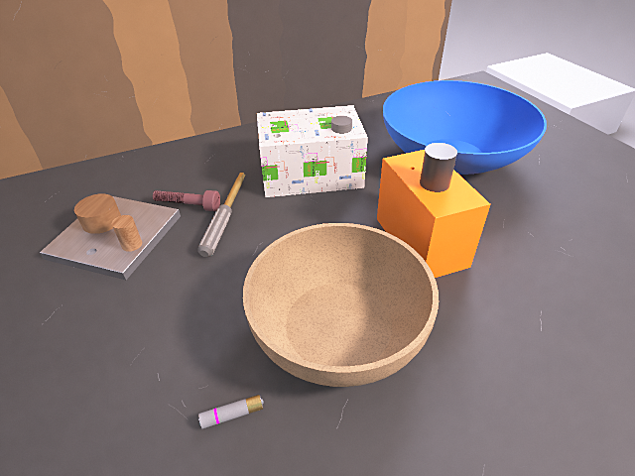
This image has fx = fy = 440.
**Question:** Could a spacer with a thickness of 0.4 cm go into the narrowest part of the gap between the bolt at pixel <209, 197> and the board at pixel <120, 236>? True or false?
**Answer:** True.

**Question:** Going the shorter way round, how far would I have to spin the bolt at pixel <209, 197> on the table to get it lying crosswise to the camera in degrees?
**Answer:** 9 deg.

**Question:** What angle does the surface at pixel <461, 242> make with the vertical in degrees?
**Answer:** 0 deg.

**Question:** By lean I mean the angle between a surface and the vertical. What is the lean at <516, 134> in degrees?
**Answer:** 43 deg.

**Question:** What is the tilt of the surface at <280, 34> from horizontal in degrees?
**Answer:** 90 deg.

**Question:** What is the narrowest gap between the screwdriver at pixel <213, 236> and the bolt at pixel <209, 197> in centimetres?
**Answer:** 0.4 cm.

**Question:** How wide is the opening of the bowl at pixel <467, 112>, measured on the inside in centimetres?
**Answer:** 18.3 cm.

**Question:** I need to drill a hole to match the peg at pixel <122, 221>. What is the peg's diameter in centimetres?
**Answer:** 2.0 cm.

